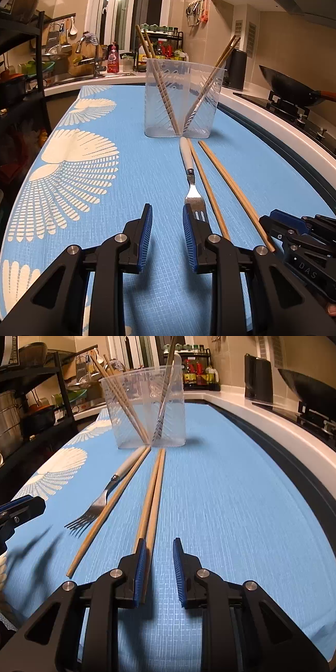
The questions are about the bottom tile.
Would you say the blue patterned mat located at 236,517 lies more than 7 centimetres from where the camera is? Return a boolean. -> True
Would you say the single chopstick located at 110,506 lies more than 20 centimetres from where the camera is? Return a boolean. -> False
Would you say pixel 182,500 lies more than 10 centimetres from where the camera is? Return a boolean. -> True
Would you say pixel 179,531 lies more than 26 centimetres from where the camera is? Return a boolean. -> False
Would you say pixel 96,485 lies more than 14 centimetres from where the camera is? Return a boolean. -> True
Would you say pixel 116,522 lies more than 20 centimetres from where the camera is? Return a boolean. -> False
